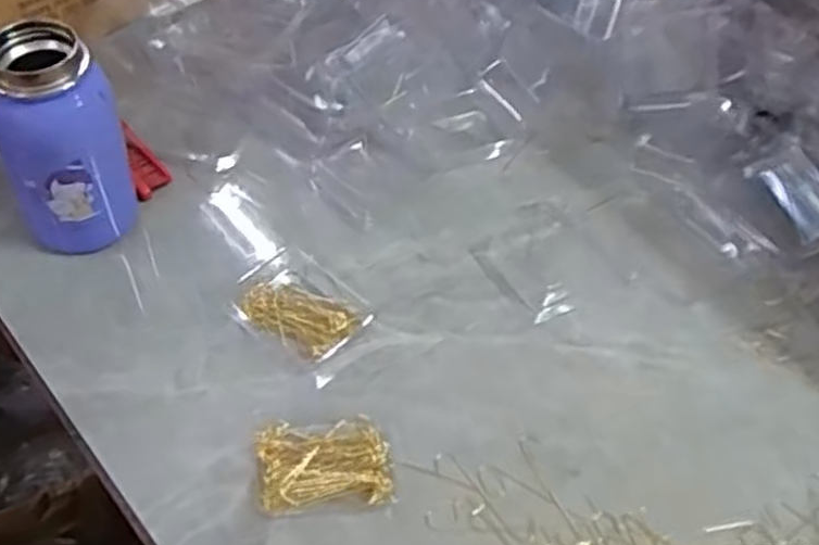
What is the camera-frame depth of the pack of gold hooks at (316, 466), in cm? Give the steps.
Edges: (255, 465), (391, 465)
Real span parallel to the image plane: about 7.4 cm
Apparent span = 391 - 255 = 136 px
Focal length: about 790 px
Distance from the camera = focal length * real span / apparent span = 790 * 7.4 / 136 = 43.0 cm
